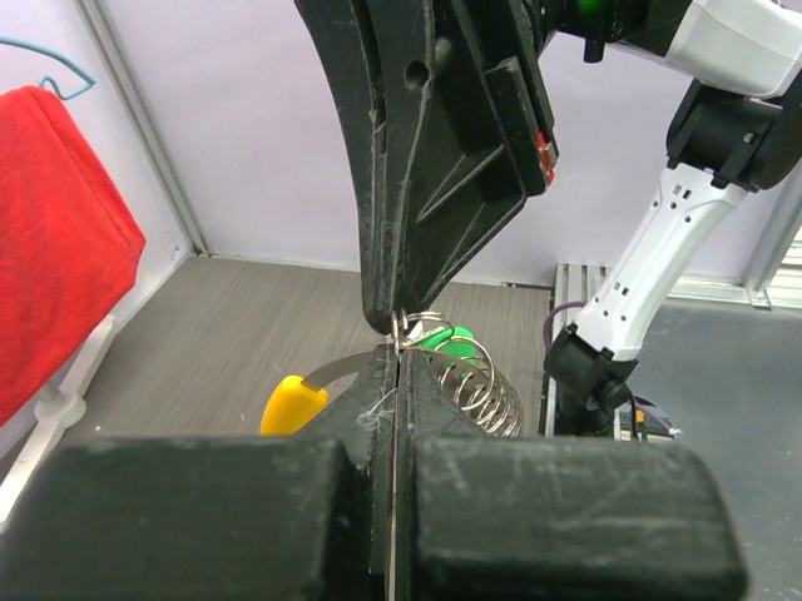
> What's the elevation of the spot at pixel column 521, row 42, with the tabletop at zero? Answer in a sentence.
Its height is 19.4 inches.
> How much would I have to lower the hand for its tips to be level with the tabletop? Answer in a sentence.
The tips are 16.9 inches up.
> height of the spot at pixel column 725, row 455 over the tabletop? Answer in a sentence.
Its height is 0.0 inches.
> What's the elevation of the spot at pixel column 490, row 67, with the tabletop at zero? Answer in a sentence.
Its height is 19.2 inches.
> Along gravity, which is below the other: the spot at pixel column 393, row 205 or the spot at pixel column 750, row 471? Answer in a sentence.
It's the spot at pixel column 750, row 471.
